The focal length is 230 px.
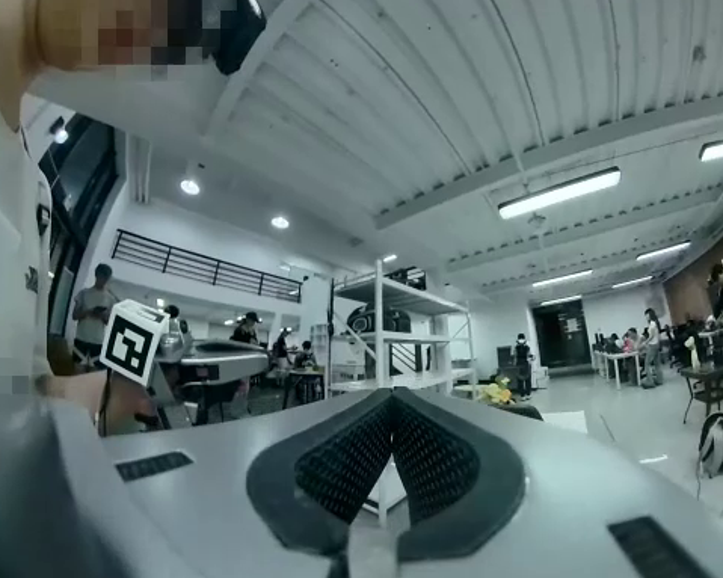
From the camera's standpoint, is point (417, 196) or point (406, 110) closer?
point (406, 110)

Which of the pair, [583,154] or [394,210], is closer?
[583,154]

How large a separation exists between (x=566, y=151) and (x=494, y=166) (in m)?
0.675

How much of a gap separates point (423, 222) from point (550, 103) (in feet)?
6.590

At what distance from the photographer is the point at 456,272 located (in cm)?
403.4

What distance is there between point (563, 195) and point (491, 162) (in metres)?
0.764

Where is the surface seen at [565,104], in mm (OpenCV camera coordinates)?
(1531, -1434, 1026)

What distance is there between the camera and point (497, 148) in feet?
5.285

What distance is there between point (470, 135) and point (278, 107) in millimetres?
1563

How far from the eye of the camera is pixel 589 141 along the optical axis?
1115 millimetres

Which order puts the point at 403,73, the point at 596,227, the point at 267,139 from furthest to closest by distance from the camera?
1. the point at 596,227
2. the point at 267,139
3. the point at 403,73

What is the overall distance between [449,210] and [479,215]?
1.428ft

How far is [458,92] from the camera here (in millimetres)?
1205

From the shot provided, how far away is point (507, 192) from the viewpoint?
7.028 ft

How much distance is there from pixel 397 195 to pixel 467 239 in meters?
1.550

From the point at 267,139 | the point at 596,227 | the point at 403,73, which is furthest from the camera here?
the point at 596,227

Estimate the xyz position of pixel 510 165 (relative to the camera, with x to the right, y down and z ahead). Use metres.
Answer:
(1.338, -1.133, 1.640)

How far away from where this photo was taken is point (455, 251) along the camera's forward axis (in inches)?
145.78

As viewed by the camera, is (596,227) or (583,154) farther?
(596,227)

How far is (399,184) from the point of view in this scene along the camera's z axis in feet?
7.355

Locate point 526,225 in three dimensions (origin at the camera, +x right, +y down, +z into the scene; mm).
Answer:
(2367, -914, 2720)

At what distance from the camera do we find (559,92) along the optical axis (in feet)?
3.146

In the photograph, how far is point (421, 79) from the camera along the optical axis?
1.157m
